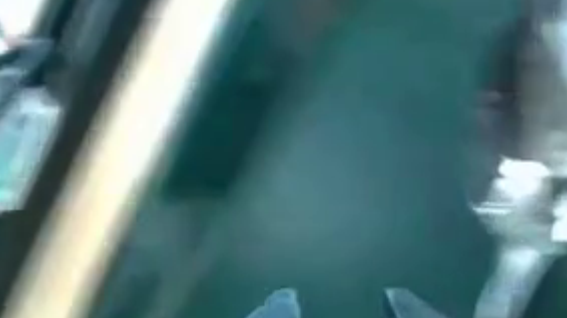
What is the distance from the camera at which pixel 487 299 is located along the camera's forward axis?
0.15 m

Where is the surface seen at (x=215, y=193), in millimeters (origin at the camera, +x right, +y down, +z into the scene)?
(-22, 12, 216)

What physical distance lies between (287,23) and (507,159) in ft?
0.30

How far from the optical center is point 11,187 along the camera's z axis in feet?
1.01

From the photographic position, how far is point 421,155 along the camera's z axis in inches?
6.61

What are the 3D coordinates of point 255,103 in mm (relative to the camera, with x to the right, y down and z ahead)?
(-9, -18, 214)

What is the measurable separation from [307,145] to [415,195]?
0.135 feet

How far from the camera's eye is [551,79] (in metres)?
0.14

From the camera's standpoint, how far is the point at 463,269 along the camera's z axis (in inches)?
5.99

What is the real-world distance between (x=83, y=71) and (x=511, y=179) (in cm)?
21.9

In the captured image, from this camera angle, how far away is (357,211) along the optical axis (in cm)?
17.7

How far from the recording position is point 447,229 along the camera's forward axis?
0.16 metres

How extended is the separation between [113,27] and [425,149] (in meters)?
0.18

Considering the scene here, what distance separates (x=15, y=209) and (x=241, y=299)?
0.521ft

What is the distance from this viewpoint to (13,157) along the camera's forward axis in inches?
12.21

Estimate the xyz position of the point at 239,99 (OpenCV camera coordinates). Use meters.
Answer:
(-0.015, -0.020, 0.219)

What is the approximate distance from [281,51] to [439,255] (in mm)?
88

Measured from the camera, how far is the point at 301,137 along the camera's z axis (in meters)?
0.20
